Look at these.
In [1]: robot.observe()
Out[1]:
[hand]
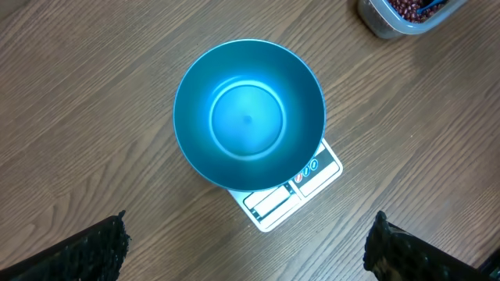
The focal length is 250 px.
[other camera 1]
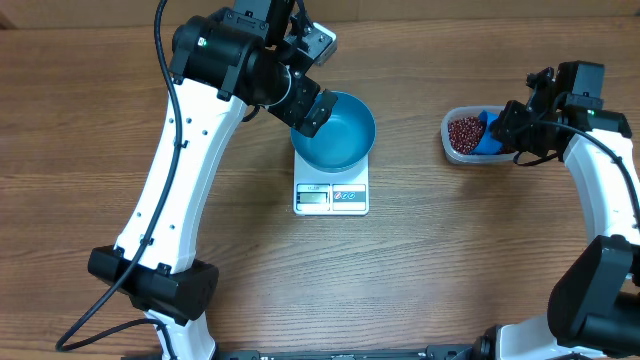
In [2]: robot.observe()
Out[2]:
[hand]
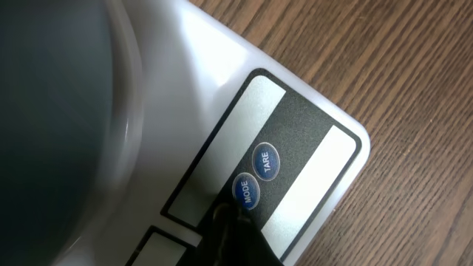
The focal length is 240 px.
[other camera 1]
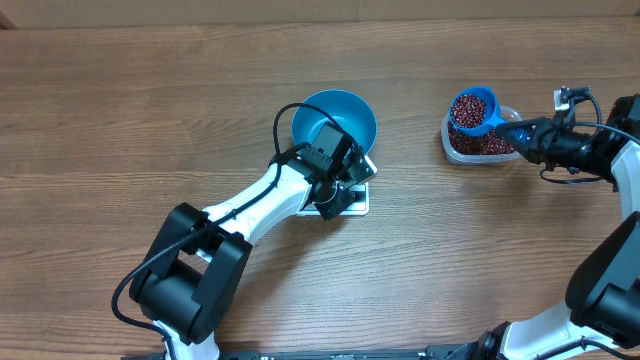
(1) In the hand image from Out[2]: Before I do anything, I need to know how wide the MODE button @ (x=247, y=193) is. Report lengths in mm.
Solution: That'd be about 14 millimeters.
